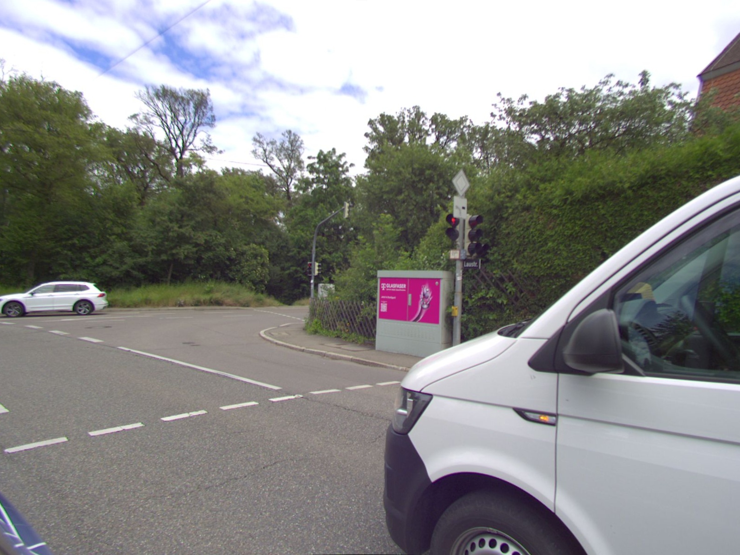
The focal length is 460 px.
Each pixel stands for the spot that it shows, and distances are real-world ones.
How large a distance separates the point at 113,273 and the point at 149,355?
23725 millimetres

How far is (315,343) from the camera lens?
12.4m

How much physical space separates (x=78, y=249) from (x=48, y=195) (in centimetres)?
374

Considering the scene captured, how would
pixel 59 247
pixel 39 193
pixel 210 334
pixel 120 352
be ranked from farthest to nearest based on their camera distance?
pixel 39 193
pixel 59 247
pixel 210 334
pixel 120 352

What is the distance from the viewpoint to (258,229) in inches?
1472

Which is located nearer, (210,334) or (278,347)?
(278,347)

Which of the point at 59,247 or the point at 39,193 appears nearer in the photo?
the point at 59,247

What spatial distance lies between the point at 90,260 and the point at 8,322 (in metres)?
12.2

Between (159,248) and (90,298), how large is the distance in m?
8.97

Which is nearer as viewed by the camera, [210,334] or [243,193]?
[210,334]

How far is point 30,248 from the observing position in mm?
27518

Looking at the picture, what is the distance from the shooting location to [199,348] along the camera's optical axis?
12.0 meters

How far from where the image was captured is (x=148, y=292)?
29401 millimetres

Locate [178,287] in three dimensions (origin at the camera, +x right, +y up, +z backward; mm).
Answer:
(-13590, -703, -31988)

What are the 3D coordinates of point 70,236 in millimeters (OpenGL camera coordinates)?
(-19677, 2599, -29658)

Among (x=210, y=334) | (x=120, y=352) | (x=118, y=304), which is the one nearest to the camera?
(x=120, y=352)

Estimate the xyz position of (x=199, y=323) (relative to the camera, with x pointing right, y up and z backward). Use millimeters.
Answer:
(-7544, -1912, -19854)

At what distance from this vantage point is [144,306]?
1106 inches

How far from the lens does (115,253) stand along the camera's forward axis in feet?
100

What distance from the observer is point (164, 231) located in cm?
3082

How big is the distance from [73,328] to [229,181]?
23240mm

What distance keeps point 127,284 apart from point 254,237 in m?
12.9

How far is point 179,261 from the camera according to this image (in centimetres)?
3294
